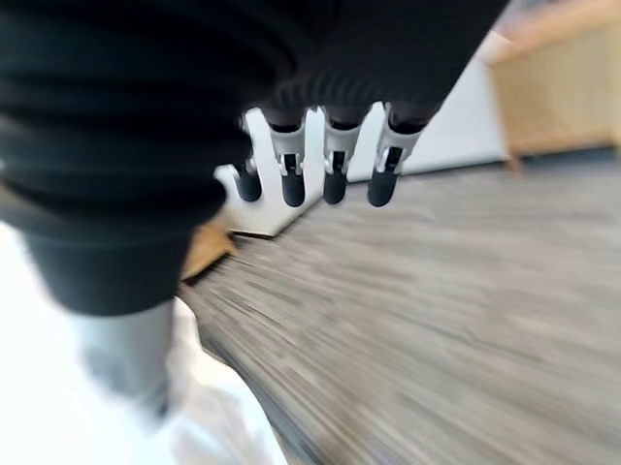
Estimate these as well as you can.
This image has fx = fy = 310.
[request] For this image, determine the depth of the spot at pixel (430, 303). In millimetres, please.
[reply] approx. 843 millimeters
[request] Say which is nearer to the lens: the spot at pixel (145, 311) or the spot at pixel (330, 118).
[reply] the spot at pixel (145, 311)
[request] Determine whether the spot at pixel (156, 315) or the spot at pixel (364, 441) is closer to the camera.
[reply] the spot at pixel (156, 315)
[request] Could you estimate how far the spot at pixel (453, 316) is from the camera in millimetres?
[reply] approx. 780 millimeters
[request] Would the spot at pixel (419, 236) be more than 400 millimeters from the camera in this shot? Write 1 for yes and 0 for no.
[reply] 1
